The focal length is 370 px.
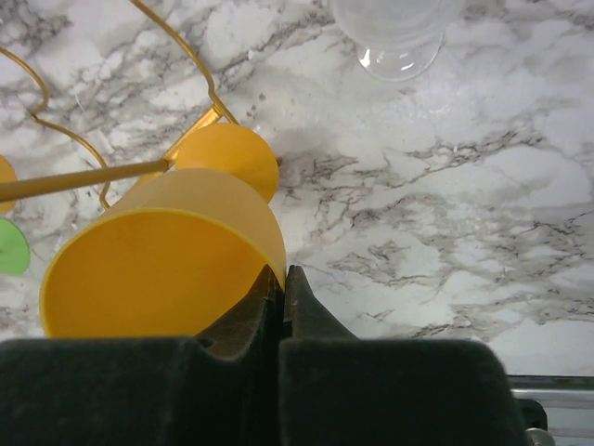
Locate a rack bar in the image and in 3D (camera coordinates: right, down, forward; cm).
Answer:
(83, 177), at (-13.7, -3.1, 22.8)

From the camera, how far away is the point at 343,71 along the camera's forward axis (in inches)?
11.83

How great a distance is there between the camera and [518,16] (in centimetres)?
26.2

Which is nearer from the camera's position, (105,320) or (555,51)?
(105,320)

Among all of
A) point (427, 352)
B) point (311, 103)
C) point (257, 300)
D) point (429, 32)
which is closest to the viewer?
point (427, 352)

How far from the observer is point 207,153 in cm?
25.4

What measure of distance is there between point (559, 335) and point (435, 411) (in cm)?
35.8

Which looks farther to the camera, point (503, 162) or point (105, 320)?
point (503, 162)

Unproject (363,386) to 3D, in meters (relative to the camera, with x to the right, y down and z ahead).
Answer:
(0.005, 0.013, 0.030)

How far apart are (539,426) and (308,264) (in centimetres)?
25.6

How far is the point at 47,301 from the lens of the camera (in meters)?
0.121

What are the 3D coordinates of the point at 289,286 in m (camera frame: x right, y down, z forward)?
(-0.003, 0.019, 0.114)

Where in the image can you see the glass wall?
(167, 260)

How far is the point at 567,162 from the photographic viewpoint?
0.275 meters

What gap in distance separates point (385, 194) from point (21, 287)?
0.463 meters

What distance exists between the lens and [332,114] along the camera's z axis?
311 millimetres

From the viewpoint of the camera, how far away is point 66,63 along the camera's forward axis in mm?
364

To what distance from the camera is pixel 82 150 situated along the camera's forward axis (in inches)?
15.11

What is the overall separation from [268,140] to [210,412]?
304 mm
